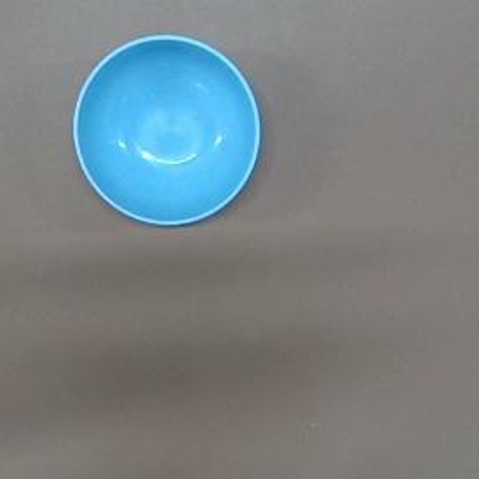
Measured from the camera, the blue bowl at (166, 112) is 524 mm away.
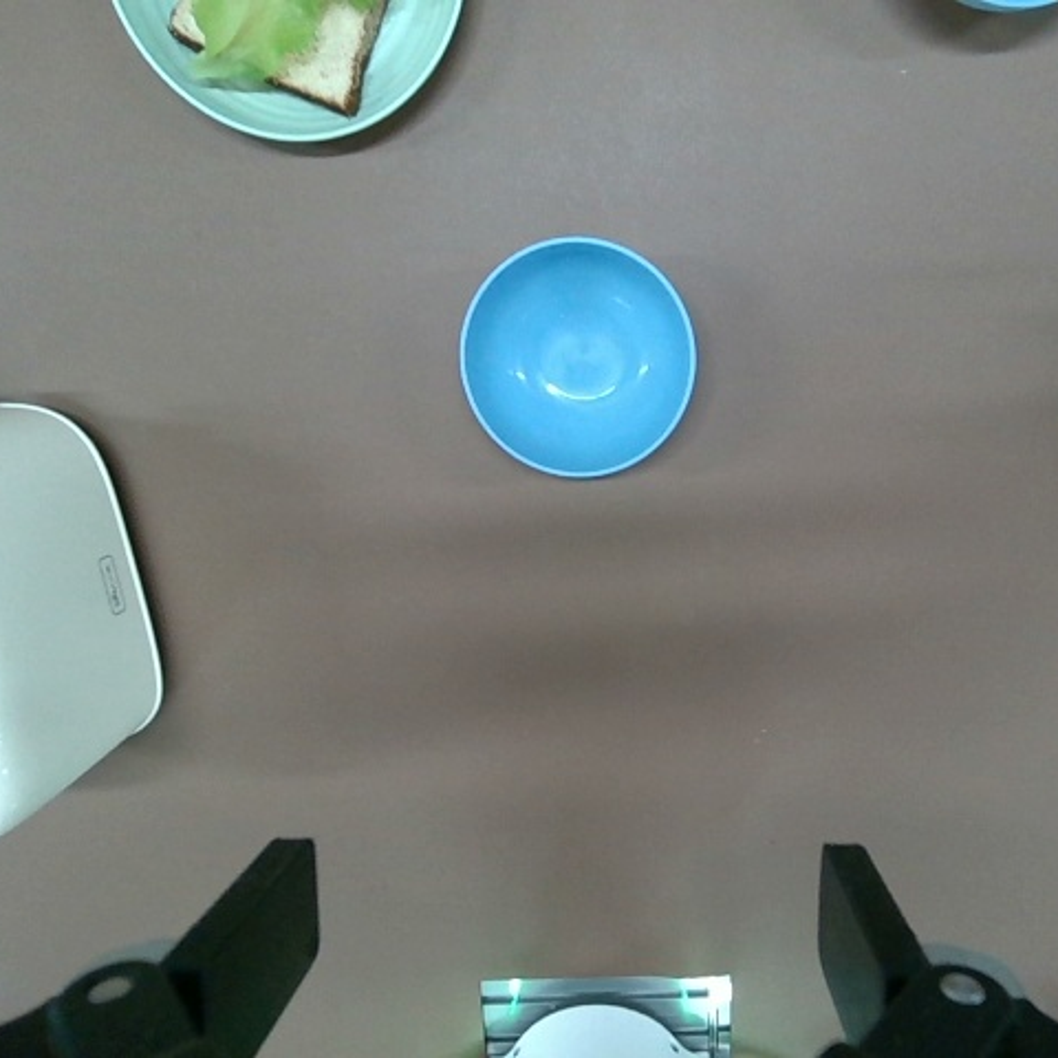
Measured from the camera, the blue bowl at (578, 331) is 523 mm away.
